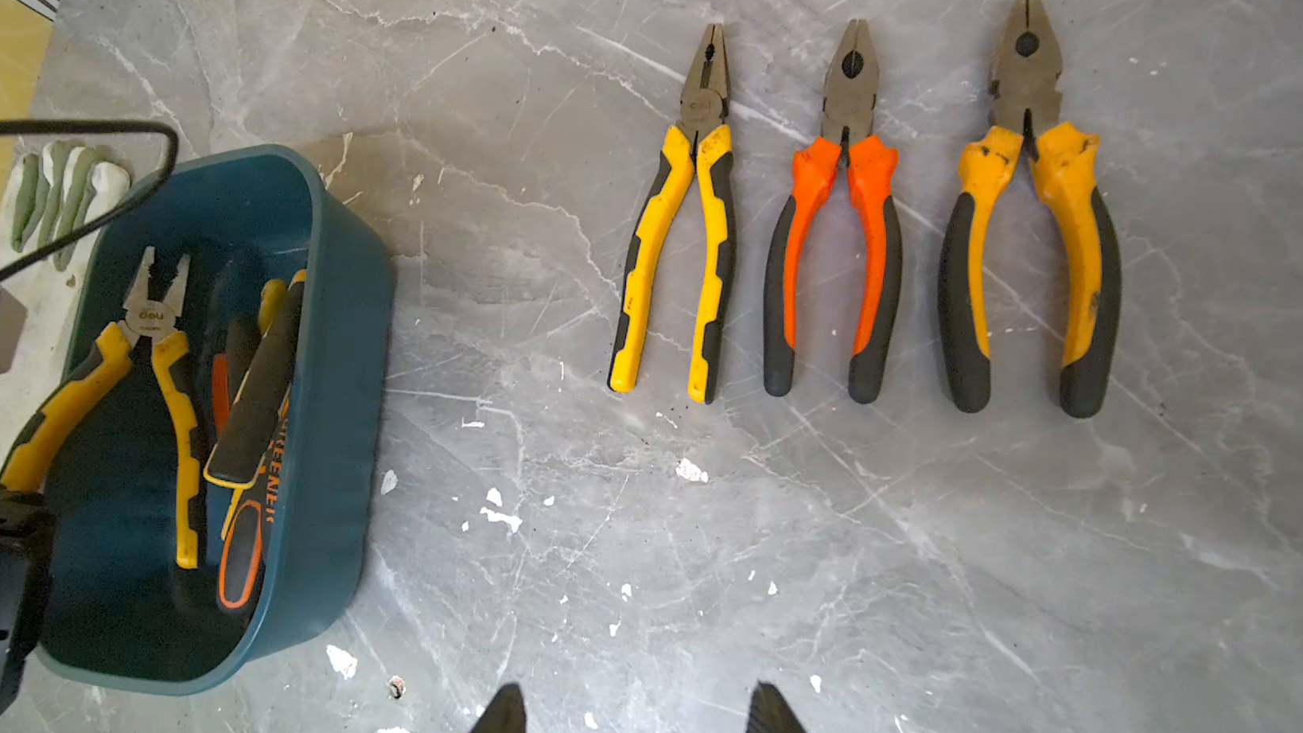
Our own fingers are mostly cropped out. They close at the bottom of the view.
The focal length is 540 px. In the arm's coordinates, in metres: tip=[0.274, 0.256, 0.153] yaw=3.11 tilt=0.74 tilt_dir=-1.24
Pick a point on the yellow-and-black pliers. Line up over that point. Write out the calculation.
Yellow-and-black pliers: at (150, 317)
Going straight down, the gripper lands at: (732, 613)
Offset right in the picture ≈ -0.297 m
Offset up in the picture ≈ 0.134 m
Picture right, in the arm's axes = (cos(yaw), sin(yaw)) = (cos(3.11), sin(3.11)) = (-1.000, 0.032)
Picture up, in the arm's axes = (-sin(yaw), cos(yaw)) = (-0.032, -1.000)
Move = offset right × picture right + offset up × picture up = -0.297 × (-1.000, 0.032) + 0.134 × (-0.032, -1.000) = (0.293, -0.144) m
Goal = tip + move = (0.274, 0.256) + (0.293, -0.144) = (0.567, 0.112) m
Length of the move = √(0.293² + (-0.144)²) = 0.326 m
Lined up already (within 0.02 m)? 0.326 ≥ 0.02, so no
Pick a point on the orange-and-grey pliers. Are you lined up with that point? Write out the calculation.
Orange-and-grey pliers: at (845, 145)
Going straight down, the gripper lands at: (732, 613)
Offset right in the picture ≈ 0.059 m
Offset up in the picture ≈ 0.194 m
Picture right, in the arm's axes = (cos(yaw), sin(yaw)) = (cos(3.11), sin(3.11)) = (-1.000, 0.032)
Picture up, in the arm's axes = (-sin(yaw), cos(yaw)) = (-0.032, -1.000)
Move = offset right × picture right + offset up × picture up = 0.059 × (-1.000, 0.032) + 0.194 × (-0.032, -1.000) = (-0.065, -0.192) m
Goal = tip + move = (0.274, 0.256) + (-0.065, -0.192) = (0.209, 0.064) m
Length of the move = √((-0.065)² + (-0.192)²) = 0.203 m
Lined up (within 0.02 m)? 0.203 ≥ 0.02, so no
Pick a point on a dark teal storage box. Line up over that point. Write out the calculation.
Dark teal storage box: at (251, 198)
Going straight down, the gripper lands at: (732, 613)
Offset right in the picture ≈ -0.253 m
Offset up in the picture ≈ 0.200 m
Picture right, in the arm's axes = (cos(yaw), sin(yaw)) = (cos(3.11), sin(3.11)) = (-1.000, 0.032)
Picture up, in the arm's axes = (-sin(yaw), cos(yaw)) = (-0.032, -1.000)
Move = offset right × picture right + offset up × picture up = -0.253 × (-1.000, 0.032) + 0.200 × (-0.032, -1.000) = (0.247, -0.208) m
Goal = tip + move = (0.274, 0.256) + (0.247, -0.208) = (0.521, 0.048) m
Length of the move = √(0.247² + (-0.208)²) = 0.323 m
Lined up already (within 0.02 m)? 0.323 ≥ 0.02, so no
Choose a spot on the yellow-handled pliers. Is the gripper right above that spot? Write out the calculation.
Yellow-handled pliers: at (697, 145)
Going straight down, the gripper lands at: (732, 613)
Offset right in the picture ≈ -0.008 m
Offset up in the picture ≈ 0.205 m
Picture right, in the arm's axes = (cos(yaw), sin(yaw)) = (cos(3.11), sin(3.11)) = (-1.000, 0.032)
Picture up, in the arm's axes = (-sin(yaw), cos(yaw)) = (-0.032, -1.000)
Move = offset right × picture right + offset up × picture up = -0.008 × (-1.000, 0.032) + 0.205 × (-0.032, -1.000) = (0.001, -0.205) m
Goal = tip + move = (0.274, 0.256) + (0.001, -0.205) = (0.275, 0.051) m
Length of the move = √(0.001² + (-0.205)²) = 0.205 m
Lined up (within 0.02 m)? 0.205 ≥ 0.02, so no
